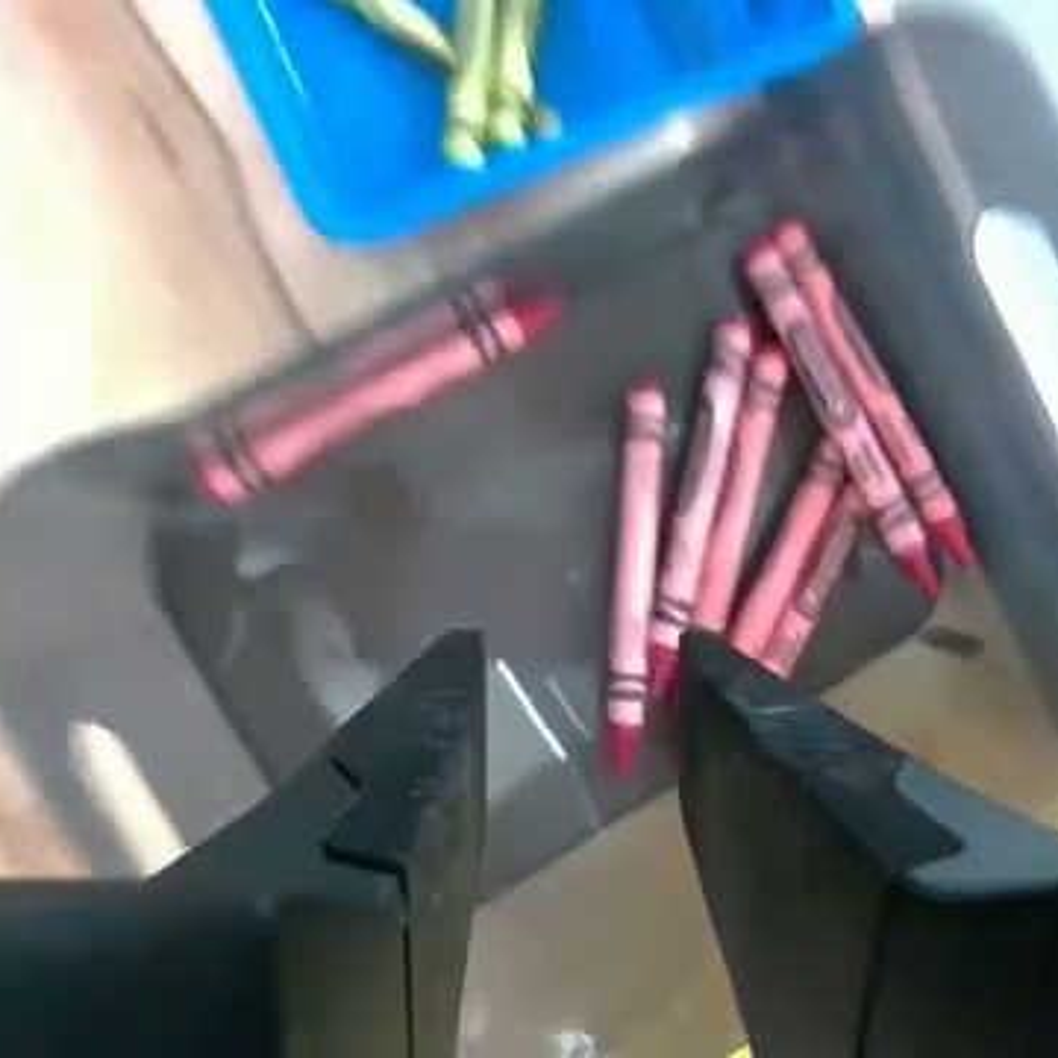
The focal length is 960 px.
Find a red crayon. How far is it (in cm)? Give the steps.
Pixel: (862, 371)
Edges: (783, 224), (969, 565)
Apparent size = sqrt((969 - 783)^2 + (565 - 224)^2) = 388 px
True size: about 9.4 cm
Depth = focal length * true size / apparent size = 960 * 9.4 / 388 = 23.3 cm
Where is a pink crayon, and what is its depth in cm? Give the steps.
Pixel: (642, 465)
Edges: (619, 774), (647, 384)
Apparent size = sqrt((647 - 619)^2 + (774 - 384)^2) = 391 px
True size: about 9.4 cm
Depth = focal length * true size / apparent size = 960 * 9.4 / 391 = 23.1 cm
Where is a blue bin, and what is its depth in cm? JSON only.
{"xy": [642, 57], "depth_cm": 22.9}
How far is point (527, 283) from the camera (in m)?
0.23
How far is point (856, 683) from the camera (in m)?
0.24
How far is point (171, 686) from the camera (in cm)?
21.8
